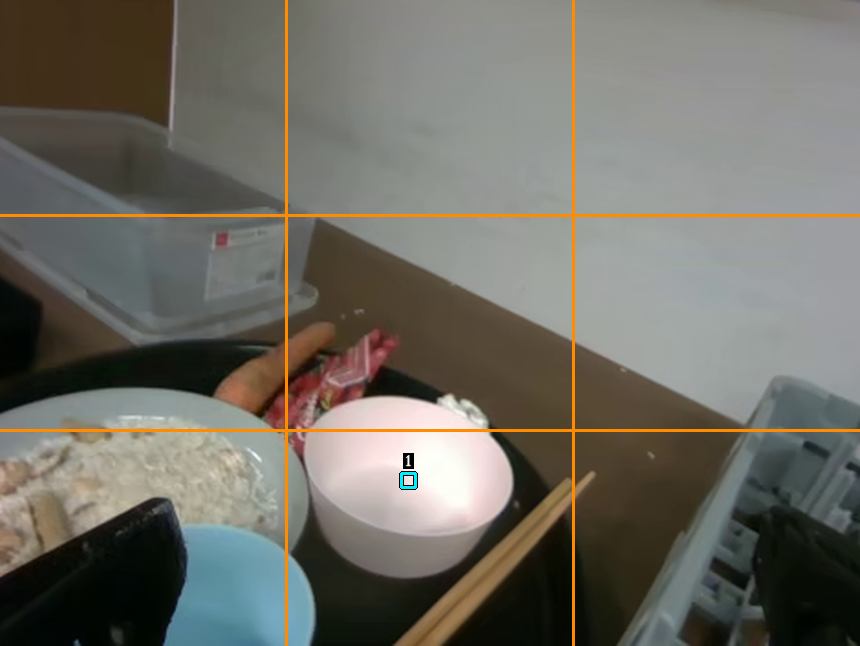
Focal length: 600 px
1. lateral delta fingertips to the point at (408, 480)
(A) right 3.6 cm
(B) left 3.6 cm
B
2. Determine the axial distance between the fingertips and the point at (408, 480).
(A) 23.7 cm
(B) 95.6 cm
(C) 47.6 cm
A
